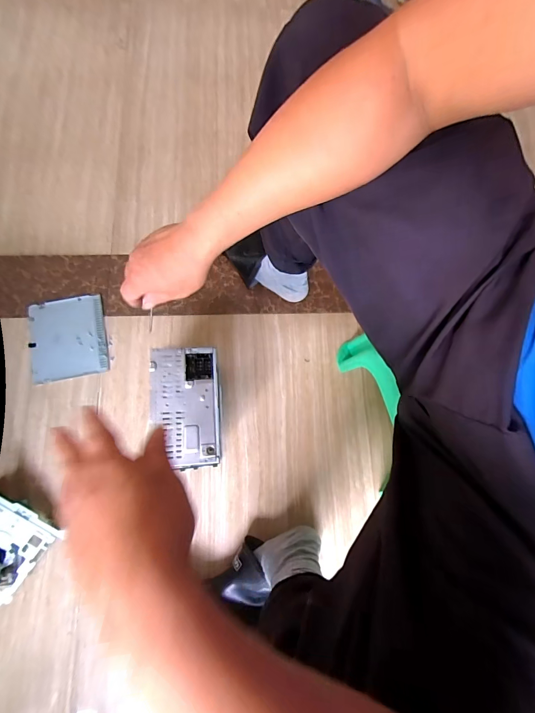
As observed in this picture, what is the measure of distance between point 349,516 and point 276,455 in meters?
0.19

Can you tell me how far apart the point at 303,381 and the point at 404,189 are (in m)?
0.45

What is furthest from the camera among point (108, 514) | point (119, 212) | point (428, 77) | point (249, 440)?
point (119, 212)

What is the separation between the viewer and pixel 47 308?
744mm

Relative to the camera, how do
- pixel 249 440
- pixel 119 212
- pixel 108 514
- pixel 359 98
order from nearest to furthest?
pixel 108 514 < pixel 359 98 < pixel 249 440 < pixel 119 212

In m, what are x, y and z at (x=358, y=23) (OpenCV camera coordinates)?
(0.083, -0.307, 0.314)

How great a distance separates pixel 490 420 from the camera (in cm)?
29.5

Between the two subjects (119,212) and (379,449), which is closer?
(379,449)

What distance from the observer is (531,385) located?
28.1 centimetres

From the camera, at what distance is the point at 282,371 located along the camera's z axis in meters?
0.73

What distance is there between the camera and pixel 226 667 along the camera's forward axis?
158mm

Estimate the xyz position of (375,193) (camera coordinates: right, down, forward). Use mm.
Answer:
(111, -168, 351)

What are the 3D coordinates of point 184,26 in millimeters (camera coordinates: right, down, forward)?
(-233, -928, 954)

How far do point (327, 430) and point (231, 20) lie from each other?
45.33 inches

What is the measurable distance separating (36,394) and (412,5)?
805mm

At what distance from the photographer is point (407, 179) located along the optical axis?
0.33 m

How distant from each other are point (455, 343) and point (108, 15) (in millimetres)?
1267

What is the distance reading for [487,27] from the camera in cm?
19.5

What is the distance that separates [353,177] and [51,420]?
71.7 cm

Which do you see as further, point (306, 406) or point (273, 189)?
point (306, 406)

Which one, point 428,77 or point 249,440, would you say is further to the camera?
point 249,440

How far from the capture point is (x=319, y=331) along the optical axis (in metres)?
0.76

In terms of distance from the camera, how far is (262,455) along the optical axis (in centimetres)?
69.7
